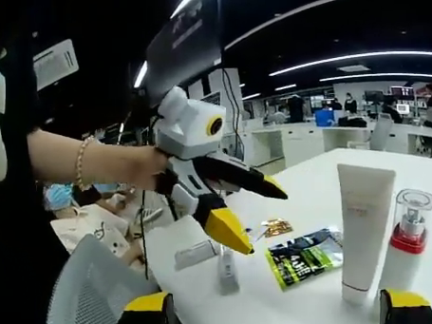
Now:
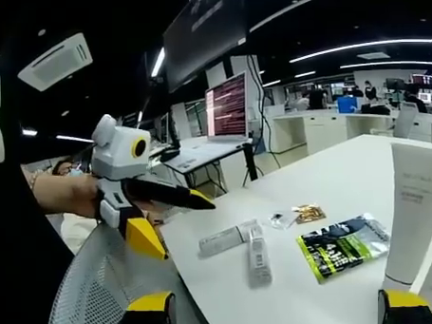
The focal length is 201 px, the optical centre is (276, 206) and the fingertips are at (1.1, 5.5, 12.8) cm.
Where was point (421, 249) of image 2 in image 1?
[371, 258]
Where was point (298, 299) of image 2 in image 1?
[265, 306]
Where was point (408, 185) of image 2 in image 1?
[353, 202]
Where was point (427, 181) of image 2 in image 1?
[370, 196]
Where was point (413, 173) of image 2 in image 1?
[357, 190]
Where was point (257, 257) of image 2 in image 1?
[226, 268]
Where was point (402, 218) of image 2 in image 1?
[350, 231]
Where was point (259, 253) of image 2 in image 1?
[228, 264]
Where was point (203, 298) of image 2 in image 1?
[180, 307]
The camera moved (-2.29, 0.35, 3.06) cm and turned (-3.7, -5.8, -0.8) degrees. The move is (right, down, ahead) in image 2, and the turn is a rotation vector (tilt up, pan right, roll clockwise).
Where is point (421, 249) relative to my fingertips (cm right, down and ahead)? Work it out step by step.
Same point in image 1: (371, 258)
Lens distortion: too large to triangulate
Depth by eye ~ 16.6 cm
Right of the camera ~ 15.0 cm
Down from the camera ~ 4.5 cm
From the fingertips = (right, down, depth) - fingertips = (15.0, 4.5, 16.6) - (1.1, 5.5, 12.8) = (13.9, -1.0, 3.8) cm
Between the fingers? no
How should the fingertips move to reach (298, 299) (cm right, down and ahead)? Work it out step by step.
Same point in image 1: (265, 306)
Lens distortion: too large to triangulate
Depth by eye ~ 25.0 cm
Right of the camera ~ 3.0 cm
Down from the camera ~ 12.7 cm
From the fingertips = (right, down, depth) - fingertips = (3.0, 12.7, 25.0) - (1.1, 5.5, 12.8) = (1.9, 7.2, 12.2) cm
Between the fingers? no
